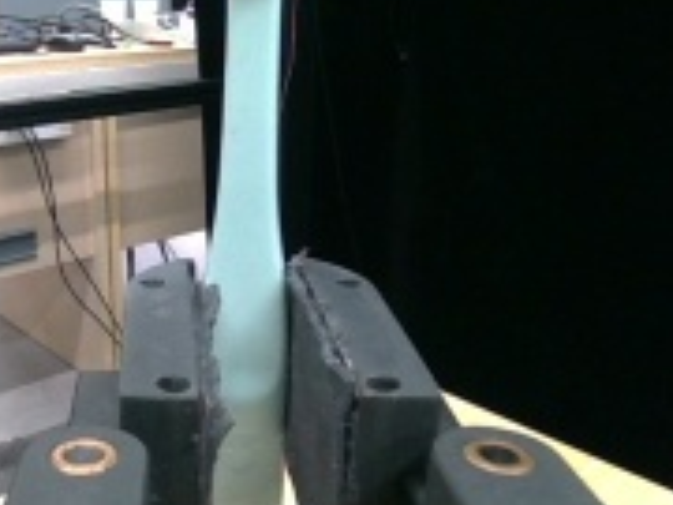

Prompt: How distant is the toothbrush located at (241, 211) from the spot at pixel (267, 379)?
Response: 2 cm

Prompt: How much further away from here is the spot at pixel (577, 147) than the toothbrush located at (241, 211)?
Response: Something like 124 cm.

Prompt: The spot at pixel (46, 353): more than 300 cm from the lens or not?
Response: no

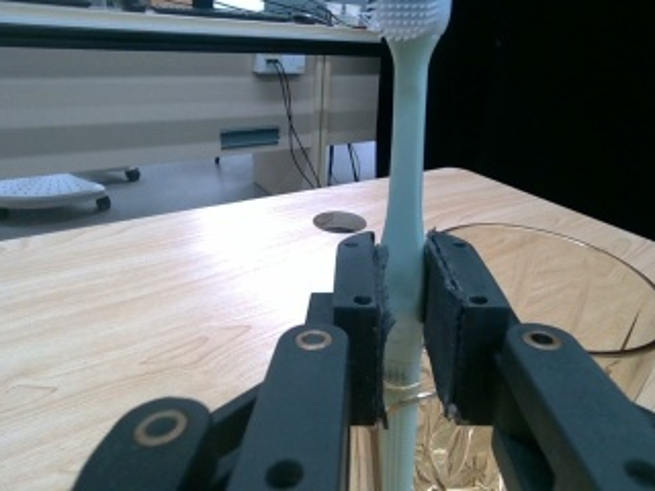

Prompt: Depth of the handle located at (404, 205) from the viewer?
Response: About 10 cm from the camera.

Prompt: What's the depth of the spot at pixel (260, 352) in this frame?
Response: I'd say 25 cm.

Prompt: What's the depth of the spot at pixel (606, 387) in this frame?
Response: That's 6 cm.

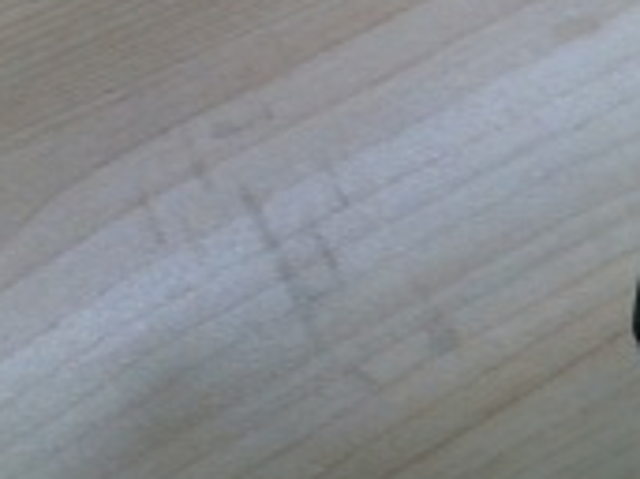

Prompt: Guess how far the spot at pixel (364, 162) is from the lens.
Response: Approximately 15 cm.

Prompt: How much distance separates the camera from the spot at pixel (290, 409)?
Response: Maybe 14 cm.

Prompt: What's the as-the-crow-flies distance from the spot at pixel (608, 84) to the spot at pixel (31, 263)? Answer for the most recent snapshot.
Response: It's about 11 cm.

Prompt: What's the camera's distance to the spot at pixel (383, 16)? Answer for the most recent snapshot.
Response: The depth is 16 cm.

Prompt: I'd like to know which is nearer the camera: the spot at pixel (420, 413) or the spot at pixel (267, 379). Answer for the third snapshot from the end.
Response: The closer one is the spot at pixel (420, 413).

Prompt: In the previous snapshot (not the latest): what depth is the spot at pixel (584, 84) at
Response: Roughly 114 cm from the viewpoint.

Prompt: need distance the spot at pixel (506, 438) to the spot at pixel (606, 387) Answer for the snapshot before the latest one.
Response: Just about 2 cm.

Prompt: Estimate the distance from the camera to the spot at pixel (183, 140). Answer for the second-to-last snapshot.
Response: Somewhere near 144 cm.

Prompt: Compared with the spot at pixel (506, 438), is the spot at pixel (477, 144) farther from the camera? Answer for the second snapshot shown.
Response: yes

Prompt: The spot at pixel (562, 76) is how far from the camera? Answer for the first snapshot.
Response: Depth: 134 cm.

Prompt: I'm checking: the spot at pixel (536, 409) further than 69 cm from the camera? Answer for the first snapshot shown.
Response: yes

